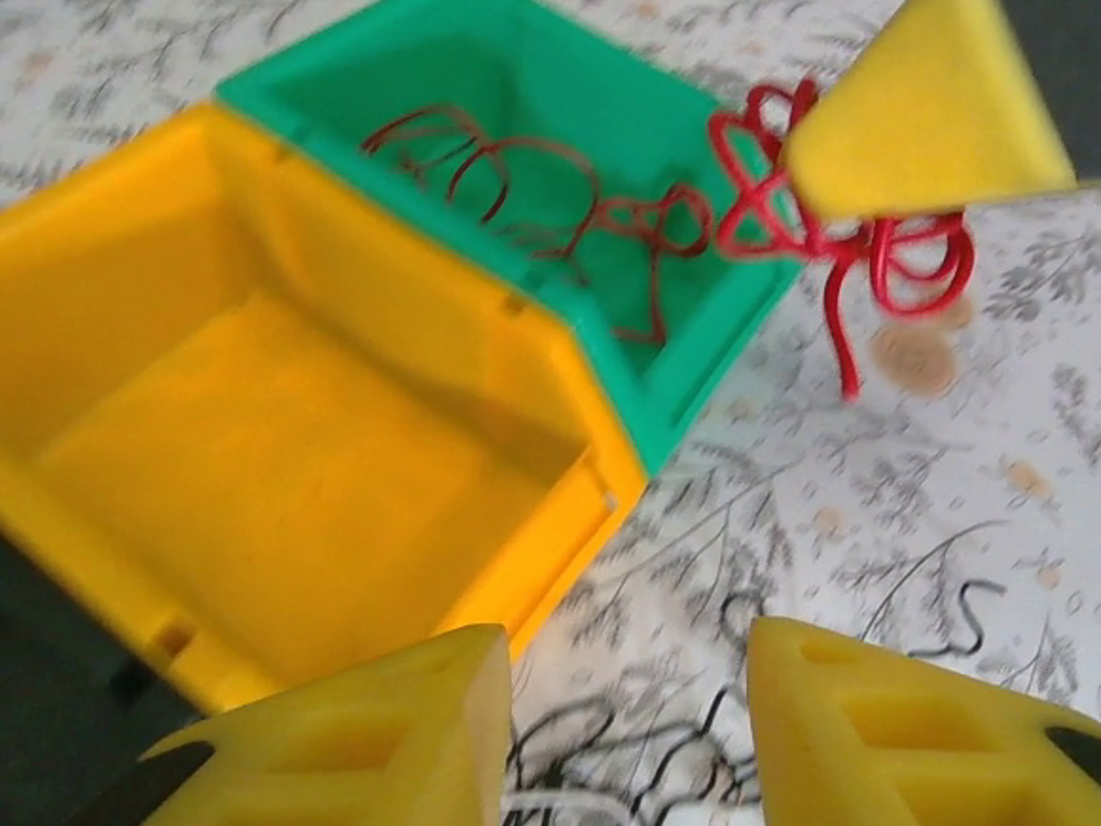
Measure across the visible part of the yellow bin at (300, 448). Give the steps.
Physical span ≈ 12.2 cm
Edges: (108, 626), (417, 233)
Apparent span = √((417 - 108)² + (626 - 233)²) = 500 px
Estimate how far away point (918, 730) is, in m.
0.072
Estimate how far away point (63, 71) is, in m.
0.327
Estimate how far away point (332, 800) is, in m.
0.060
